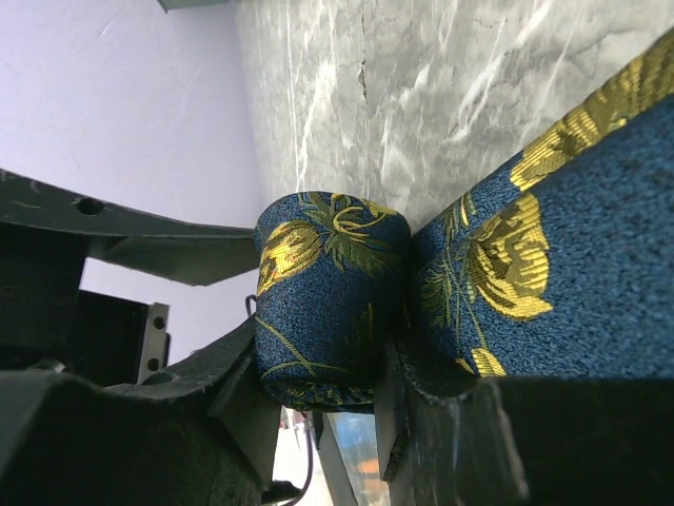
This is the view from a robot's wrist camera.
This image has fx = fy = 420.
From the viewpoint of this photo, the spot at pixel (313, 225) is 10 cm away.
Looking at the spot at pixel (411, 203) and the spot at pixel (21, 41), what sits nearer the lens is the spot at pixel (411, 203).
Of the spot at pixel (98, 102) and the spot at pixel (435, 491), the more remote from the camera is the spot at pixel (98, 102).
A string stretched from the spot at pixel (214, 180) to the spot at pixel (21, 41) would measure 29 cm.
